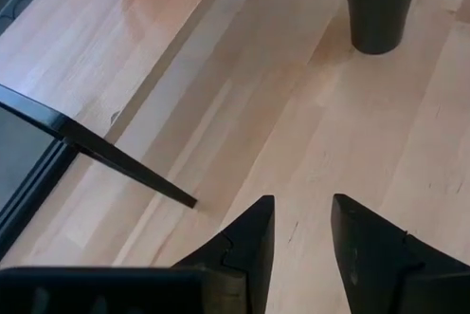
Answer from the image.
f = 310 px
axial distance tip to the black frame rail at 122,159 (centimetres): 12
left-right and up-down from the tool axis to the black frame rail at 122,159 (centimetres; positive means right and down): (-13, 3)
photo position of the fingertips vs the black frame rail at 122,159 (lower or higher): lower
